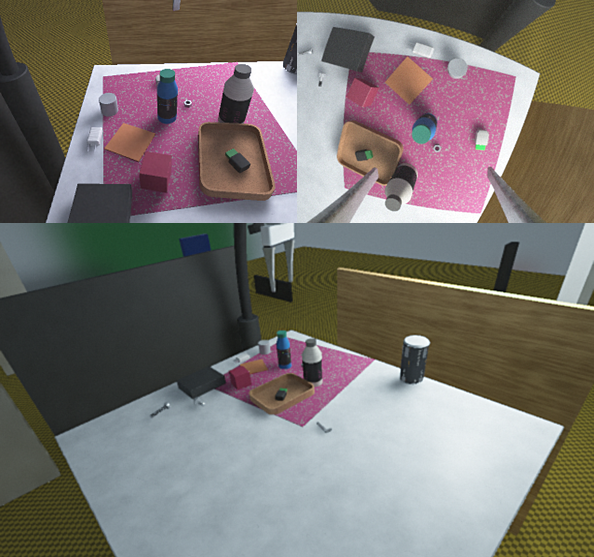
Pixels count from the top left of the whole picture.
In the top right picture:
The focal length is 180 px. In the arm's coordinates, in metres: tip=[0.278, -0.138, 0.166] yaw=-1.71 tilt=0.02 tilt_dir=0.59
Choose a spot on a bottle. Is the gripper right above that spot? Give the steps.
Bottle: at (423, 130)
Where the gripper would land: (439, 123)
Offset right in the image ≈ -0.021 m
Offset up in the image ≈ 0.010 m, ignoring height (the point only appears below the landing spot because of the viewpoint)
Image right, in the arm's axes = (cos(yaw), sin(yaw)) = (cos(-1.71), sin(-1.71)) = (-0.139, -0.990)
Image up, in the arm's axes = (-sin(yaw), cos(yaw)) = (0.990, -0.139)
Move = offset right × image right + offset up × image up = -0.021 × (-0.139, -0.990) + 0.010 × (0.990, -0.139) = (0.013, 0.019) m
Goal = tip + move = (0.278, -0.138) + (0.013, 0.019) = (0.291, -0.119) m
Distance to move = √(0.013² + 0.019²) = 0.023 m
Lined up (within 0.02 m)? 0.023 ≥ 0.02, so no
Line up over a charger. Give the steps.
Charger: at (422, 49)
Where the gripper would land: (439, 123)
Offset right in the image ≈ -0.033 m
Offset up in the image ≈ 0.163 m
Image right, in the arm's axes = (cos(yaw), sin(yaw)) = (cos(-1.71), sin(-1.71)) = (-0.139, -0.990)
Image up, in the arm's axes = (-sin(yaw), cos(yaw)) = (0.990, -0.139)
Move = offset right × image right + offset up × image up = -0.033 × (-0.139, -0.990) + 0.163 × (0.990, -0.139) = (0.166, 0.010) m
Goal = tip + move = (0.278, -0.138) + (0.166, 0.010) = (0.444, -0.128) m
Distance to move = √(0.166² + 0.010²) = 0.166 m
Lined up before moving (within 0.02 m)? 0.166 ≥ 0.02, so no
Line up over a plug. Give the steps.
Plug: at (481, 139)
Where the gripper would land: (439, 123)
Offset right in the image ≈ 0.093 m
Offset up in the image ≈ -0.033 m
Image right, in the arm's axes = (cos(yaw), sin(yaw)) = (cos(-1.71), sin(-1.71)) = (-0.139, -0.990)
Image up, in the arm's axes = (-sin(yaw), cos(yaw)) = (0.990, -0.139)
Move = offset right × image right + offset up × image up = 0.093 × (-0.139, -0.990) + (-0.033) × (0.990, -0.139) = (-0.046, -0.087) m
Goal = tip + move = (0.278, -0.138) + (-0.046, -0.087) = (0.232, -0.225) m
Distance to move = √((-0.046)² + (-0.087)²) = 0.098 m
Lined up before moving (within 0.02 m)? 0.098 ≥ 0.02, so no
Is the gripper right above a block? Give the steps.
Block: at (362, 92)
Where the gripper would land: (439, 123)
Offset right in the image ≈ -0.156 m
Offset up in the image ≈ 0.077 m
Image right, in the arm's axes = (cos(yaw), sin(yaw)) = (cos(-1.71), sin(-1.71)) = (-0.139, -0.990)
Image up, in the arm's axes = (-sin(yaw), cos(yaw)) = (0.990, -0.139)
Move = offset right × image right + offset up × image up = -0.156 × (-0.139, -0.990) + 0.077 × (0.990, -0.139) = (0.098, 0.144) m
Goal = tip + move = (0.278, -0.138) + (0.098, 0.144) = (0.376, 0.006) m
Distance to move = √(0.098² + 0.144²) = 0.174 m
Lined up (within 0.02 m)? 0.174 ≥ 0.02, so no
